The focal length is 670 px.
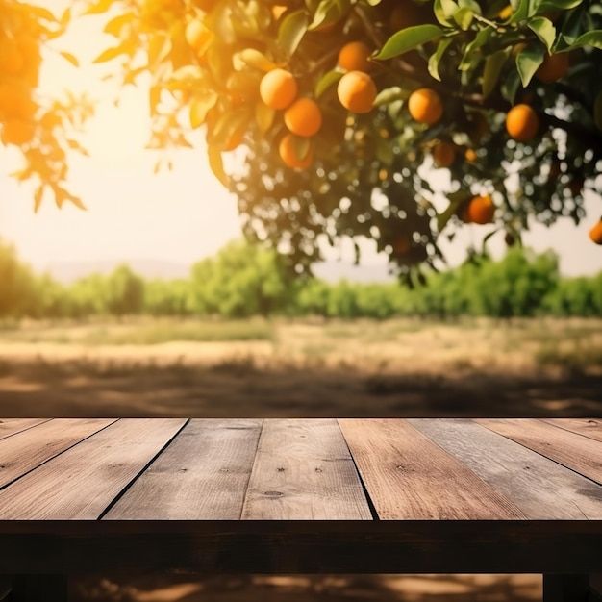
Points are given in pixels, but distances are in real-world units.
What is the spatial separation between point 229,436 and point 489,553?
0.70 meters

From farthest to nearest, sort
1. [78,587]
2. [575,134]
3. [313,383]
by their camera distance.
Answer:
[313,383], [78,587], [575,134]

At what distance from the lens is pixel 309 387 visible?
8523mm

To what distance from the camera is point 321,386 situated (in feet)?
28.1

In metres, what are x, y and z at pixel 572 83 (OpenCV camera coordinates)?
(0.86, -0.69, 2.12)

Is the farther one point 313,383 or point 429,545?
point 313,383

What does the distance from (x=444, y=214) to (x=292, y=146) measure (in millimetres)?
420

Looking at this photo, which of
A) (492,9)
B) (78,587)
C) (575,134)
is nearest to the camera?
(492,9)

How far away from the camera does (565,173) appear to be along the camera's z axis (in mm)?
2074

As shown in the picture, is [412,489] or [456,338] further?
[456,338]

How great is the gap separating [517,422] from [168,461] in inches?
35.2

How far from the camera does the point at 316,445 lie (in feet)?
4.41

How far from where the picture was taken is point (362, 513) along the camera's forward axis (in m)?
0.90

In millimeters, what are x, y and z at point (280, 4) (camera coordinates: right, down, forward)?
(-40, -568, 1285)

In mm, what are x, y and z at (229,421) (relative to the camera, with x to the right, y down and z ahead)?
(-176, 296, 1648)

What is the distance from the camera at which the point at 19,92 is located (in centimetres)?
167

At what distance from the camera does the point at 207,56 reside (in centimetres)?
131

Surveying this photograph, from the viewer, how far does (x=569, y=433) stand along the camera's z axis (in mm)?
1510

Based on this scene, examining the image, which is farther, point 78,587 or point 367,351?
point 367,351

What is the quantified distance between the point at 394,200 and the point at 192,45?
240cm

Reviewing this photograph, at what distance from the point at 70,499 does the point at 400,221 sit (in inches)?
109

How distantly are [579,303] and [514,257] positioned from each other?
133cm

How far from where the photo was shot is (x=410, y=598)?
301cm
